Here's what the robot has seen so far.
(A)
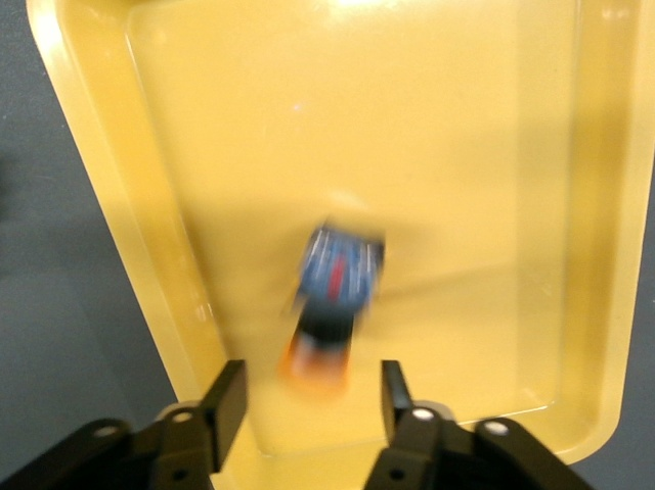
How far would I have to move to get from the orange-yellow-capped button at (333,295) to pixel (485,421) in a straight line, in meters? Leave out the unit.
0.099
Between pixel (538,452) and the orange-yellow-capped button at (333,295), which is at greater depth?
orange-yellow-capped button at (333,295)
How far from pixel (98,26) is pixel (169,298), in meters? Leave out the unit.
0.127
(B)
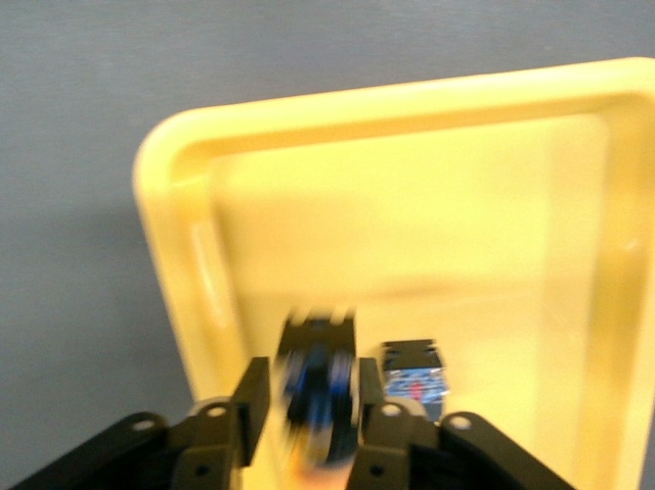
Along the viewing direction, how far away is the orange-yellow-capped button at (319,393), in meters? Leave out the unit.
0.183
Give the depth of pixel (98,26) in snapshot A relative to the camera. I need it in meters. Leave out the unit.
0.166
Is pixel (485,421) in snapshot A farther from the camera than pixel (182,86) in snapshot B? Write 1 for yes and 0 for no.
0
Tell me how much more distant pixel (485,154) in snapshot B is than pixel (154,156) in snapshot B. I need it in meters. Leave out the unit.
0.029
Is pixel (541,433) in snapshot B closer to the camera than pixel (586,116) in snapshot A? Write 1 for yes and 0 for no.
0
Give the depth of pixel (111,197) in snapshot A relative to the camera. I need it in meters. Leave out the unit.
0.180
